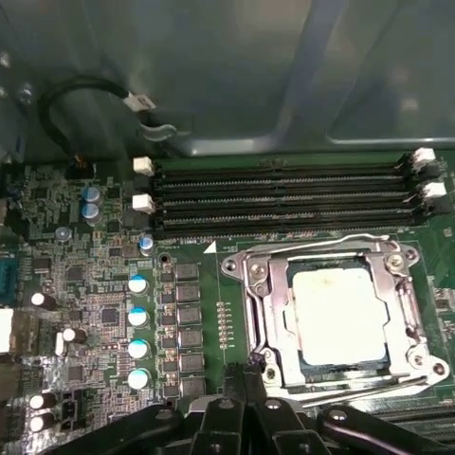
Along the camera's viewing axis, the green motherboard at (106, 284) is 18.2 centimetres out.
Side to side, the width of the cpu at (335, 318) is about 4.4 centimetres.
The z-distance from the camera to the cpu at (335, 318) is 17.6 centimetres.
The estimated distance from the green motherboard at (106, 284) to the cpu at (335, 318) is 11.0 centimetres.
